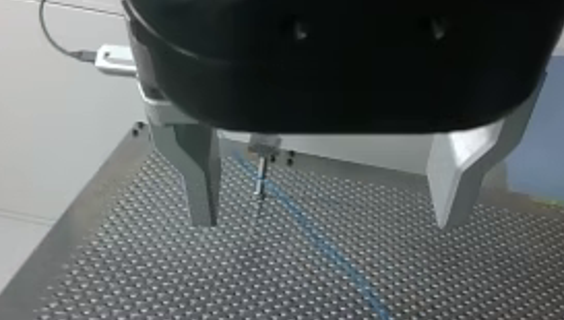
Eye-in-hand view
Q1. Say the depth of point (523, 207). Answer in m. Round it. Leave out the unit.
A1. 1.04

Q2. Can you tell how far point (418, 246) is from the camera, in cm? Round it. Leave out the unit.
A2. 90

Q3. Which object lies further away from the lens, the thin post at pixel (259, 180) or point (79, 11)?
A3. point (79, 11)

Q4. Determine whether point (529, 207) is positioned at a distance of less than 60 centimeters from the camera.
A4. No.

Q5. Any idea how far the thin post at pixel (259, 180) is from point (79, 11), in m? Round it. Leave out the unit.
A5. 0.84

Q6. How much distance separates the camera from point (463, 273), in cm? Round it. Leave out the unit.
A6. 86

